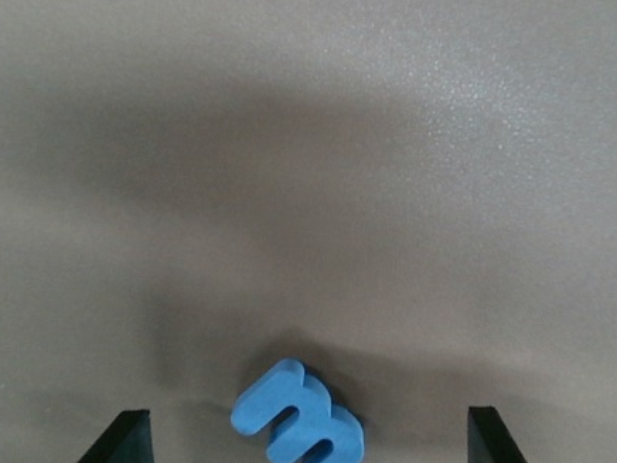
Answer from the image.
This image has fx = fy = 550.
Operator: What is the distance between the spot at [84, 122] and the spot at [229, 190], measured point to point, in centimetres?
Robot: The vector from the spot at [84, 122] to the spot at [229, 190] has a length of 4.1 centimetres.
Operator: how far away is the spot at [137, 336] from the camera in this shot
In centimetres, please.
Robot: From the lens, the spot at [137, 336] is about 15.6 centimetres away.
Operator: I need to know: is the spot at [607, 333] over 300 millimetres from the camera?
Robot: no
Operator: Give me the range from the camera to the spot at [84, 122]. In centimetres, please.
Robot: The depth of the spot at [84, 122] is 14.5 centimetres.
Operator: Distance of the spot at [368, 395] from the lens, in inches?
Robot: The camera is separated from the spot at [368, 395] by 6.2 inches.
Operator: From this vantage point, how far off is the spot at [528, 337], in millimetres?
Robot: Along the camera's viewing axis, the spot at [528, 337] is 151 millimetres out.
